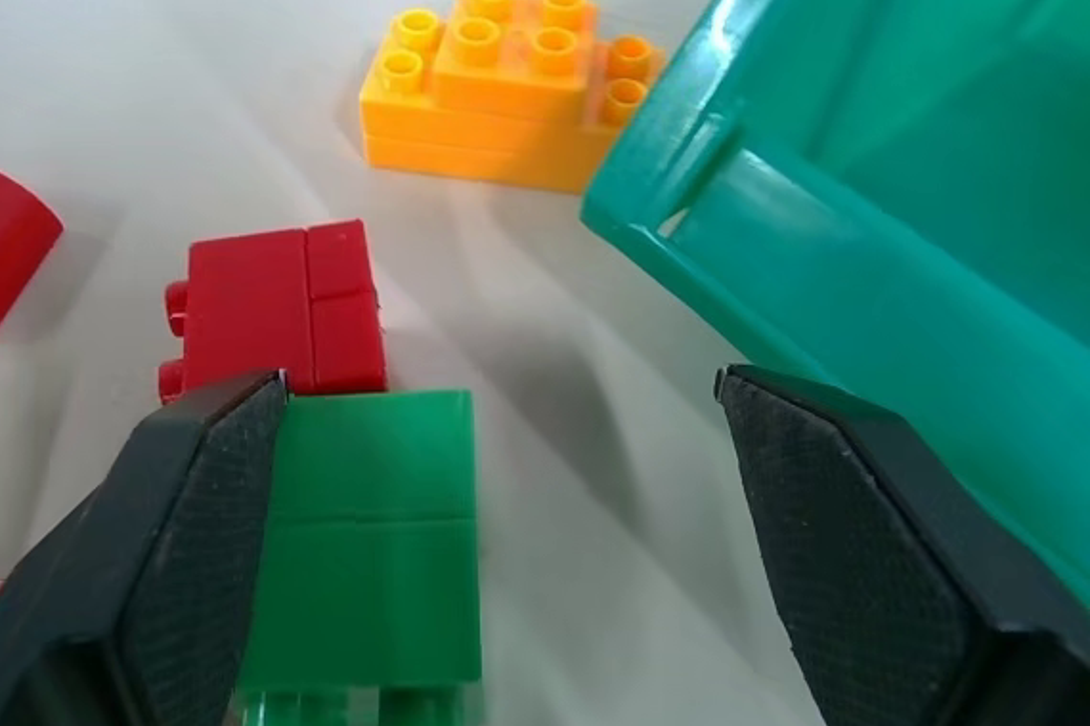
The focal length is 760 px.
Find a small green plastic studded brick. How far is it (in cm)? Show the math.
Location: (366, 604)
Edges: (349, 396), (360, 694)
Span in the image = √((360 - 349)² + (694 - 396)²) = 298 px
Real span ≈ 3.7 cm
Distance from the camera = focal length × real span / span in the image = 760 × 3.7 / 298 = 9.4 cm
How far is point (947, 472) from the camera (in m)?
0.067
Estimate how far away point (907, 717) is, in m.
0.062
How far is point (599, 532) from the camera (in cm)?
11.8
